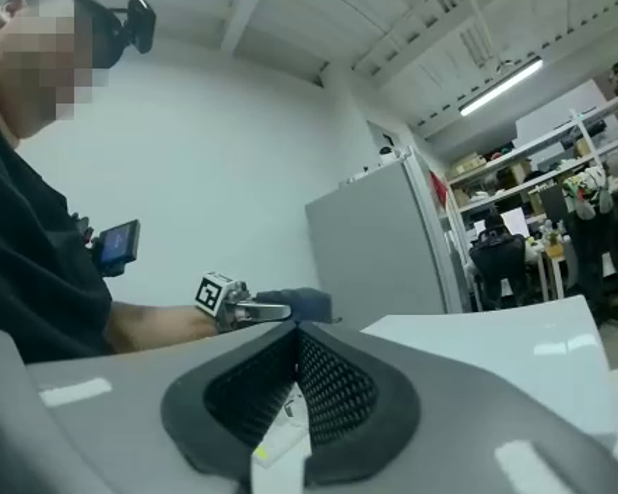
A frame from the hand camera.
Range to the spot at pixel (382,175)?
0.71 m.
From the camera, how far is the spot at pixel (417,163)?
0.62 m.
Let me know the depth of the spot at pixel (299,42).
1.20 m.
Distance from the spot at pixel (160,83) to the spot at pixel (382,175)?
1.20 m.
What depth would a depth sensor at the camera report for the spot at pixel (353,38)?
1.22 m.
Out of the spot at pixel (393,93) and the spot at pixel (322,101), which one is the farther away?
The spot at pixel (393,93).
Tell me the distance from the camera to the spot at pixel (160,83).
0.77 m.
Can you measure the spot at pixel (393,93) to the spot at pixel (322,101)?
1.14 m.
